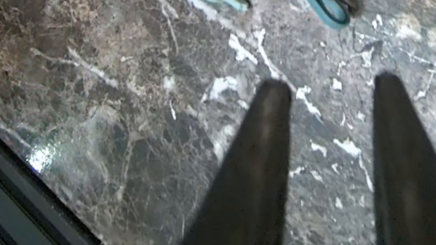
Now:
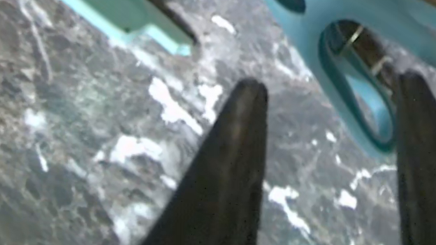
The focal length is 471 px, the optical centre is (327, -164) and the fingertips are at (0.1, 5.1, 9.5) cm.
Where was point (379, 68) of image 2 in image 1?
out of view
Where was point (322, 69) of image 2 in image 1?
out of view
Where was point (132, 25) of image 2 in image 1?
out of view
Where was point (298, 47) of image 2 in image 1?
out of view
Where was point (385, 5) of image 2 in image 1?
out of view
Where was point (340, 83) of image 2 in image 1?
[319, 0]
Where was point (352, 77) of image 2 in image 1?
out of view
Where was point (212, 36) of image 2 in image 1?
out of view
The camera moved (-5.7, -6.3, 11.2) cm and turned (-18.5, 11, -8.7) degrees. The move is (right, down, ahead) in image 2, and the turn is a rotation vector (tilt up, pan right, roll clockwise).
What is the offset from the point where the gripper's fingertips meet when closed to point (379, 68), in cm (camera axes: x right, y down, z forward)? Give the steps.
In image 1: out of view, so can't triangulate
Depth ~ 12.0 cm
Right of the camera ~ 1.3 cm
Down from the camera ~ 5.5 cm
From the fingertips = (right, down, depth) - fingertips = (1.3, 5.5, 12.0) - (0.1, 5.1, 9.5) = (1.2, 0.4, 2.5) cm
Between the fingers? no
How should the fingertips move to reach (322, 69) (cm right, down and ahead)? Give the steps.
In image 1: out of view, so can't triangulate
Depth ~ 10.7 cm
Right of the camera ~ -0.1 cm
Down from the camera ~ 5.0 cm
From the fingertips = (right, down, depth) - fingertips = (-0.1, 5.0, 10.7) - (0.1, 5.1, 9.5) = (-0.2, -0.1, 1.2) cm
Between the fingers? maybe
